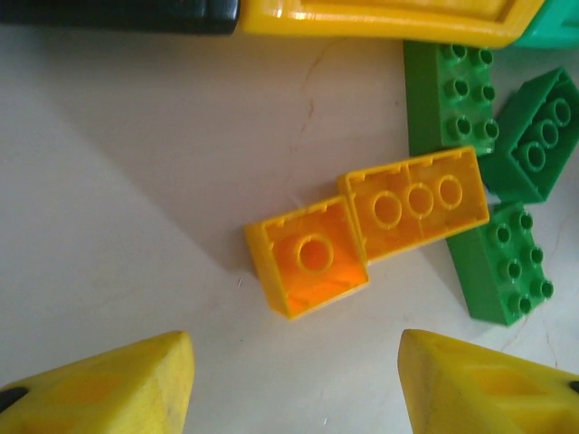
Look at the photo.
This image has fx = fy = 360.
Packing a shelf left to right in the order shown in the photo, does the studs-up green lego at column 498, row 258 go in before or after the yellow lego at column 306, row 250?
after
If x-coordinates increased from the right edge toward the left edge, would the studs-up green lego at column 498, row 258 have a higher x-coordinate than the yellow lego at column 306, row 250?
no
